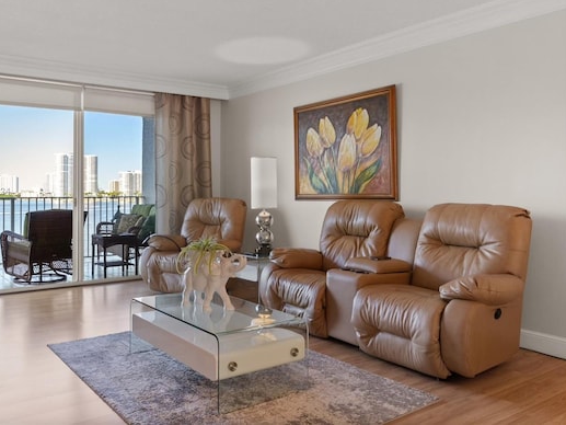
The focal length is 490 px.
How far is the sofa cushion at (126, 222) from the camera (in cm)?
619.9
